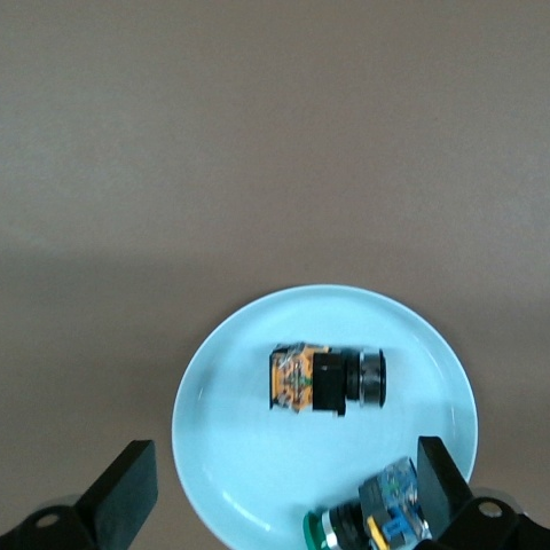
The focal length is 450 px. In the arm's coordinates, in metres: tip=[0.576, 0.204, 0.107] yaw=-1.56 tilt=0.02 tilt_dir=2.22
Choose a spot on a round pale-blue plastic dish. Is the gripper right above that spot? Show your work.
Round pale-blue plastic dish: pixel (222, 458)
Going straight down, the gripper lands at: (302, 373)
Offset right in the picture: about -0.054 m
Offset up in the picture: about -0.063 m
Picture right, in the arm's axes = (cos(yaw), sin(yaw)) = (cos(-1.56), sin(-1.56)) = (0.011, -1.000)
Picture up, in the arm's axes = (-sin(yaw), cos(yaw)) = (1.000, 0.011)
Move = offset right * picture right + offset up * picture up = -0.054 * (0.011, -1.000) + (-0.063) * (1.000, 0.011) = (-0.064, 0.053) m
New position = tip + move = (0.576, 0.204) + (-0.064, 0.053) = (0.512, 0.257) m
Distance to move = sqrt((-0.064)^2 + 0.053^2) = 0.083 m
Lined up (within 0.02 m)? 0.083 >= 0.02, so no
